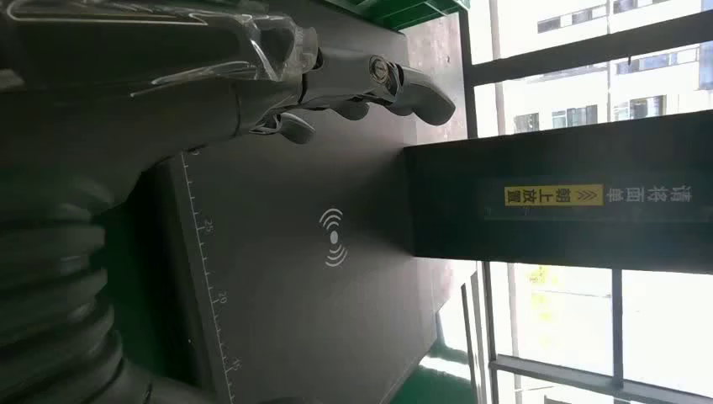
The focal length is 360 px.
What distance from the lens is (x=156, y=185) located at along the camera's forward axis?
8.53 inches

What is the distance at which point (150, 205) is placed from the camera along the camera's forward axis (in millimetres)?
219
